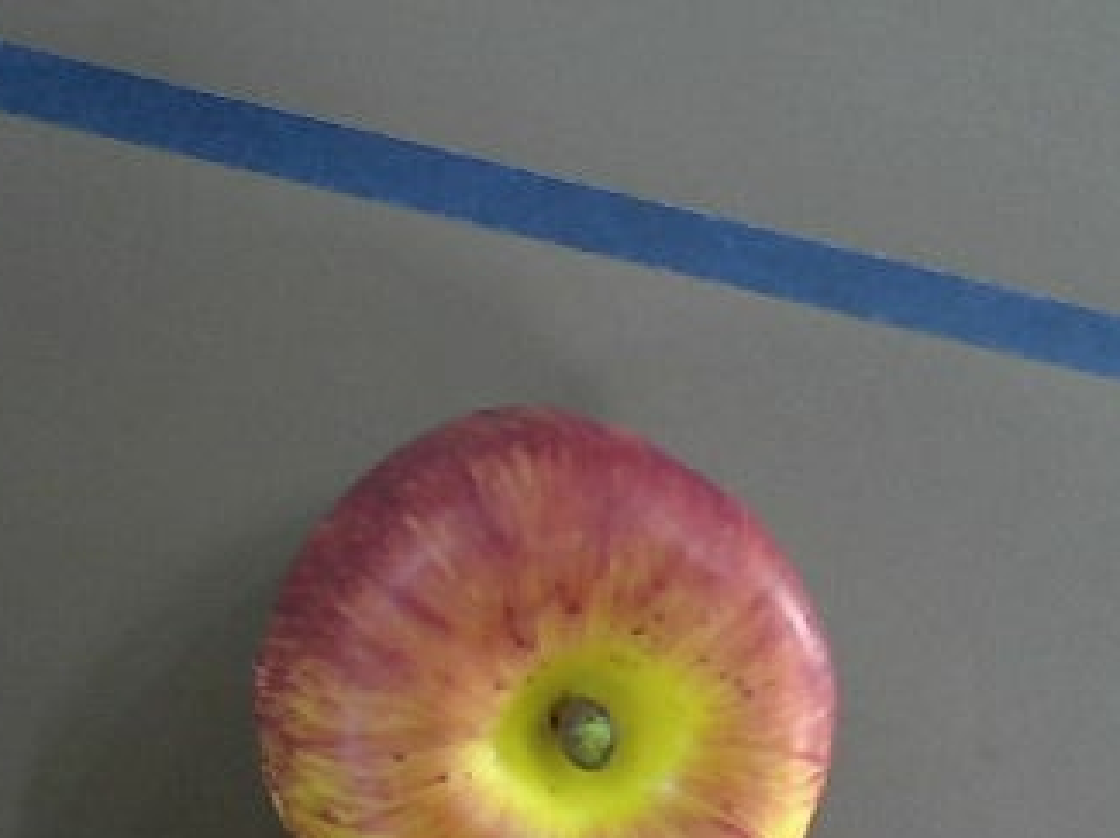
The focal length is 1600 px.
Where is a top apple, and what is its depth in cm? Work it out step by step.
Pixel: (549, 681)
Opposite edges: (255, 695), (830, 658)
Size in the image = √((830 - 255)² + (695 - 658)²) = 576 px
True size ≈ 6.7 cm
Distance = focal length · true size / size in the image = 1600 · 6.7 / 576 = 18.6 cm
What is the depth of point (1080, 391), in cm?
24.4
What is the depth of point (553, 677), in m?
0.179
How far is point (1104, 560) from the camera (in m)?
0.245
